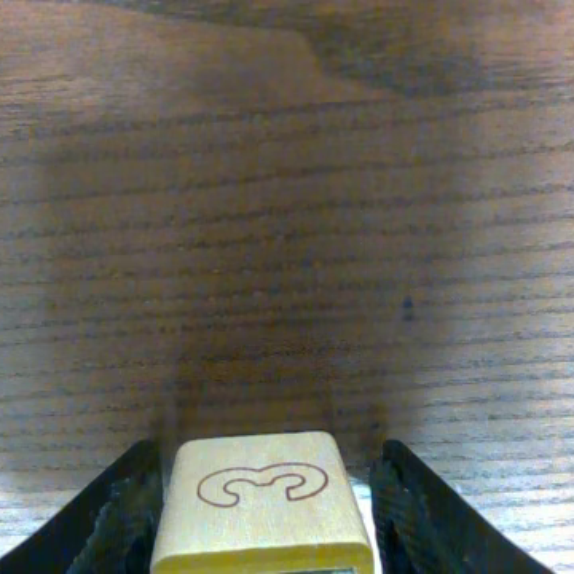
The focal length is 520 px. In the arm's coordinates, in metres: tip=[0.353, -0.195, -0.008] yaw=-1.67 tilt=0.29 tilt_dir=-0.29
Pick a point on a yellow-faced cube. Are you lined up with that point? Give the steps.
Yellow-faced cube: at (262, 488)
Where the gripper would land: (257, 470)
Gap right in the image ≈ 0.000 m
Gap up in the image ≈ 0.006 m (measured in the arm's xy plane; from this camera angle, the point appears below the landing spot)
Image right, in the arm's axes = (cos(yaw), sin(yaw)) = (cos(-1.67), sin(-1.67)) = (-0.099, -0.995)
Image up, in the arm's axes = (-sin(yaw), cos(yaw)) = (0.995, -0.099)
Move = gap right × image right + gap up × image up = 0.000 × (-0.099, -0.995) + 0.006 × (0.995, -0.099) = (0.006, -0.001) m
New position = tip + move = (0.353, -0.195) + (0.006, -0.001) = (0.359, -0.196) m
Length of the move = √(0.006² + (-0.001)²) = 0.006 m
Lined up (within 0.02 m)? 0.006 < 0.02, so yes
